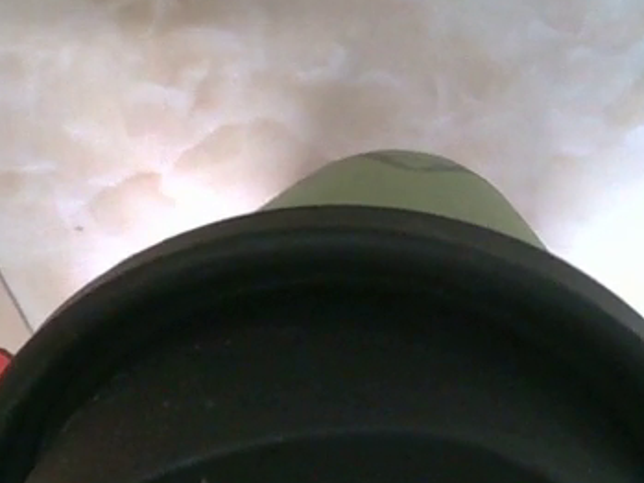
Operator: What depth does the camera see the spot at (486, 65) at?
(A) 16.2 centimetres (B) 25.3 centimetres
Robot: (A) 16.2 centimetres
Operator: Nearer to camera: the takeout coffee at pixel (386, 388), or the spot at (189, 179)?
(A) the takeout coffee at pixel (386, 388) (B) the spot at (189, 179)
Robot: (A) the takeout coffee at pixel (386, 388)
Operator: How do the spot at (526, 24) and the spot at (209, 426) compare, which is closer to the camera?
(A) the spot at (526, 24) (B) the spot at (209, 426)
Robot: (B) the spot at (209, 426)
